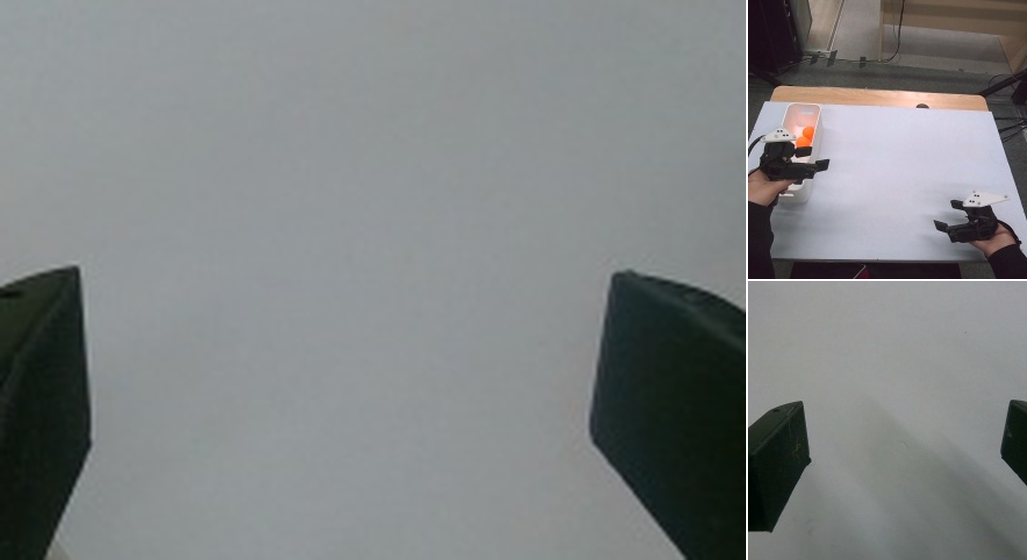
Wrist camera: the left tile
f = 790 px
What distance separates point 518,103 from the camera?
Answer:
38.2cm.
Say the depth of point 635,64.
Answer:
43.3cm.
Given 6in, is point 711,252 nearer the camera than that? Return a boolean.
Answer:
False
